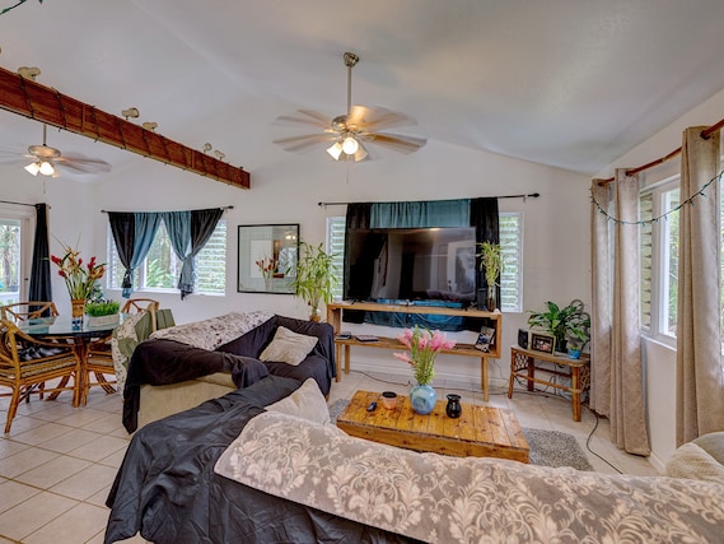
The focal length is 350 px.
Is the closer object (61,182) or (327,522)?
(327,522)

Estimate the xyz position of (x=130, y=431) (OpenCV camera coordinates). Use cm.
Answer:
(-176, 121, 256)

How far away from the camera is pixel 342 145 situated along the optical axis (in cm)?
251

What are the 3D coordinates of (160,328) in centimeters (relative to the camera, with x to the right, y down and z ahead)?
(-189, 53, 318)

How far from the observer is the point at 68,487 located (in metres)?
2.07

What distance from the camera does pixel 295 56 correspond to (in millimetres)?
2580

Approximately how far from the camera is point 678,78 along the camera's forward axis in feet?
6.06

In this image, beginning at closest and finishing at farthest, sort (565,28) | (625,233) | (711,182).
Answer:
(565,28), (711,182), (625,233)

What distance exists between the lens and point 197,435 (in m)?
1.09

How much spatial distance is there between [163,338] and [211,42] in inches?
93.6

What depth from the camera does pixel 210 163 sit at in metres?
4.30

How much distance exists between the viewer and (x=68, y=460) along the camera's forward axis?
2.34 meters

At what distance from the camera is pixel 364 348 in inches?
184

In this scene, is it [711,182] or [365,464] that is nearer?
[365,464]

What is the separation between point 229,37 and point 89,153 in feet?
12.4

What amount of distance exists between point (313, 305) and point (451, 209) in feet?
6.72

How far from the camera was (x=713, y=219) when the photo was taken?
6.20ft

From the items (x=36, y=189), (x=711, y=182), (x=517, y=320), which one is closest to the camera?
(x=711, y=182)

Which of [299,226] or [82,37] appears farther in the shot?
[299,226]

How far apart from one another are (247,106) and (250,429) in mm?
4497

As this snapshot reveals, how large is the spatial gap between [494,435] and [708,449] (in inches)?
38.0

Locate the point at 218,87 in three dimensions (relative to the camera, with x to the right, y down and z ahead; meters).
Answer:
(-1.75, -2.23, 4.15)

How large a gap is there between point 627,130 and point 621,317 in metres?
1.37
